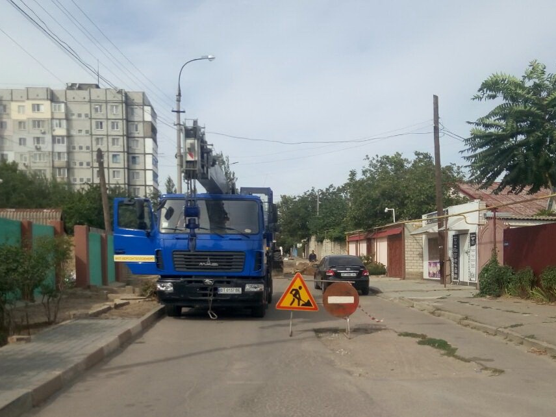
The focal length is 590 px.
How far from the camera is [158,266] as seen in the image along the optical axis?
13533 mm

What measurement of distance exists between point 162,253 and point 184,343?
3288mm

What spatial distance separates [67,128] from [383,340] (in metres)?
72.8

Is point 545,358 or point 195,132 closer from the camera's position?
point 545,358

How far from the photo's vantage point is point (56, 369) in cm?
743

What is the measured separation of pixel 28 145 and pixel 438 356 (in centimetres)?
7470

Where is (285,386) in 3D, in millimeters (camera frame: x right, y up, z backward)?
(91, -2180, -7275)

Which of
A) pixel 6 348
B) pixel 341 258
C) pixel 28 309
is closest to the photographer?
pixel 6 348

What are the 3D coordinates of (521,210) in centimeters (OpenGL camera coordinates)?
(1101, -10, -2698)

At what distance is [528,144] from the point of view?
16.2 metres

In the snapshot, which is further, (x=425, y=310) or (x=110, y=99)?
(x=110, y=99)

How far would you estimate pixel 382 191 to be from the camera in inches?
1556

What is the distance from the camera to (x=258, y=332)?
40.1ft

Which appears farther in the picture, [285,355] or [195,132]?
[195,132]

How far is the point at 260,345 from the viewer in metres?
10.5

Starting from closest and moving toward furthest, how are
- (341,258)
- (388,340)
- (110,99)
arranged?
(388,340) → (341,258) → (110,99)

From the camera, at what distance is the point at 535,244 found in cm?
1762

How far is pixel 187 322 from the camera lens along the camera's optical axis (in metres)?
13.9

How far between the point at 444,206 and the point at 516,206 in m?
10.5

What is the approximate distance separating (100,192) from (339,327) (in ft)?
110

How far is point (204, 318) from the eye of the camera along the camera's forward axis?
1473 cm

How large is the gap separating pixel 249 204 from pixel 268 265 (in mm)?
2669

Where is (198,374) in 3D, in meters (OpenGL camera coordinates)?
(-1.07, -2.24, -8.01)
